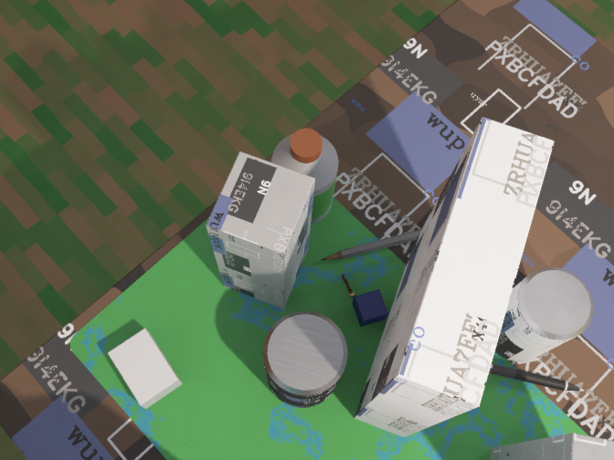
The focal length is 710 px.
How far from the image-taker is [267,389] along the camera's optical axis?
28.06 inches

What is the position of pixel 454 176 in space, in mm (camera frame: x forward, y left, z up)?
(549, -113, 41)

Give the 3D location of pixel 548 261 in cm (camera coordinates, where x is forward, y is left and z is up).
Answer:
(76.9, -25.9, -3.4)

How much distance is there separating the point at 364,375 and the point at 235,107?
124.8 centimetres

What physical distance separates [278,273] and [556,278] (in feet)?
0.808

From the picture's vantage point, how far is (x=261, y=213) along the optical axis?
1.890 ft

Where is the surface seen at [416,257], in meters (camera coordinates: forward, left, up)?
(0.647, -0.099, -0.025)

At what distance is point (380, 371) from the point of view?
1.904 ft

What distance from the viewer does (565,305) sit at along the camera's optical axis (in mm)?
626

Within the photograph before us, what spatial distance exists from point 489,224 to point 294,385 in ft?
0.763

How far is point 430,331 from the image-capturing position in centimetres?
44.5

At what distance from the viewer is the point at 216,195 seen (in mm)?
1765

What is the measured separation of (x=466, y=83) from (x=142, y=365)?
487 mm

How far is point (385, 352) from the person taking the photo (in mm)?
606

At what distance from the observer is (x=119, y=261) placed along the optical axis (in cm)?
170.0

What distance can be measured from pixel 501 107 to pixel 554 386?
0.322 meters

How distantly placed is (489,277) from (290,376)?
0.726 feet

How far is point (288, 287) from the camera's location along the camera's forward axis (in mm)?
699
